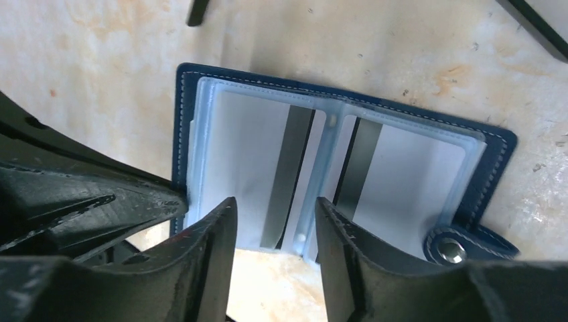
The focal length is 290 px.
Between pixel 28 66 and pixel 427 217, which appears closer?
pixel 427 217

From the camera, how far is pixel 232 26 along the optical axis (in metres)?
0.175

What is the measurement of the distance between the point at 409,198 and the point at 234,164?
87 millimetres

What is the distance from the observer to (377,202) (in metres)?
0.141

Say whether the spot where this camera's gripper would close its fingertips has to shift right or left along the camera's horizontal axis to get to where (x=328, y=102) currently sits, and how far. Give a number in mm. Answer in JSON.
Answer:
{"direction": "right", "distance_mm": 25}

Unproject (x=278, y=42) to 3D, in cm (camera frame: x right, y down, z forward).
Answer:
(-0.3, -6.7, 16.2)

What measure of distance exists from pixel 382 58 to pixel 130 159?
22.3cm

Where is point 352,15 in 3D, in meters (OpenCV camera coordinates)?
(0.033, -0.071, 0.139)

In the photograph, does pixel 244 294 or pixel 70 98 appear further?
pixel 70 98

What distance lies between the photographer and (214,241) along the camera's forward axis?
0.094 metres

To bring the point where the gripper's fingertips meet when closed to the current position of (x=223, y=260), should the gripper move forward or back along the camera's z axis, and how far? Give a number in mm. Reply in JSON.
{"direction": "back", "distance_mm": 41}

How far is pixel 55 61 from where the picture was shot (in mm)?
286

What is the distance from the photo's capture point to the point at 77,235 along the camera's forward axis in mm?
146

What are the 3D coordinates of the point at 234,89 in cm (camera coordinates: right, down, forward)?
(-2.3, -3.4, 13.5)

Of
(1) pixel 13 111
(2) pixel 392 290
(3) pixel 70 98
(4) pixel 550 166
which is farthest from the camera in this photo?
(3) pixel 70 98

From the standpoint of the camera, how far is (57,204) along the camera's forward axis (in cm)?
13.7

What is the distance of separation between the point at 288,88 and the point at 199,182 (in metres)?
0.067

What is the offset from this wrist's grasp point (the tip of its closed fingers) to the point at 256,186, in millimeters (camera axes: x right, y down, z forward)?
(-11, -8, 5)

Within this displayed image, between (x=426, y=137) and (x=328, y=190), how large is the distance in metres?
0.052

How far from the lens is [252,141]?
0.144 meters

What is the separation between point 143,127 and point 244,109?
139 mm

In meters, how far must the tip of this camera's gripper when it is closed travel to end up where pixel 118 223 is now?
0.083

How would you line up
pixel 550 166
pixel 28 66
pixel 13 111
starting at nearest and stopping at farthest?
pixel 550 166, pixel 13 111, pixel 28 66

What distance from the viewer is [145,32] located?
8.39 inches

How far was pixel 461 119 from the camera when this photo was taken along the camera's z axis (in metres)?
0.124

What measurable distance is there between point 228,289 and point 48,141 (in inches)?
4.29

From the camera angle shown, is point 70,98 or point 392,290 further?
point 70,98
